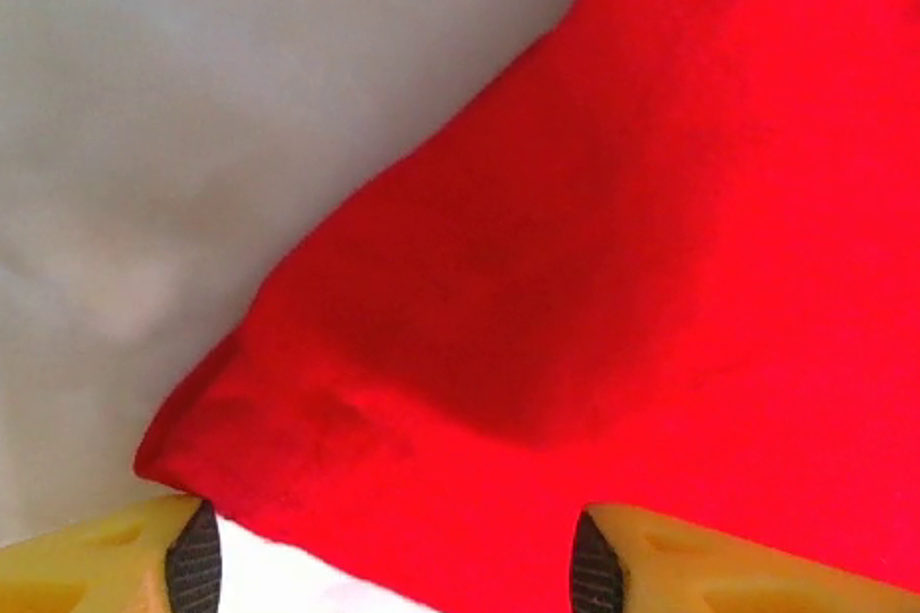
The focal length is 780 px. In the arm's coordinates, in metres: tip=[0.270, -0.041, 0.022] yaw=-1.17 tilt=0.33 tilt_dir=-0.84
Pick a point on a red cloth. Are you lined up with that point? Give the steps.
Red cloth: at (704, 274)
Where the gripper would land: (375, 493)
Error right in the image ≈ 0.046 m
Error up in the image ≈ 0.026 m
Image right, in the arm's axes = (cos(yaw), sin(yaw)) = (cos(-1.17), sin(-1.17)) = (0.390, -0.921)
Image up, in the arm's axes = (-sin(yaw), cos(yaw)) = (0.921, 0.390)
Move = error right · image right + error up · image up = 0.046 · (0.390, -0.921) + 0.026 · (0.921, 0.390) = (0.042, -0.032) m
Target = tip + move = (0.270, -0.041) + (0.042, -0.032) = (0.312, -0.073) m
Length of the move = √(0.042² + (-0.032)²) = 0.053 m
Lined up (within 0.02 m)? 0.053 ≥ 0.02, so no
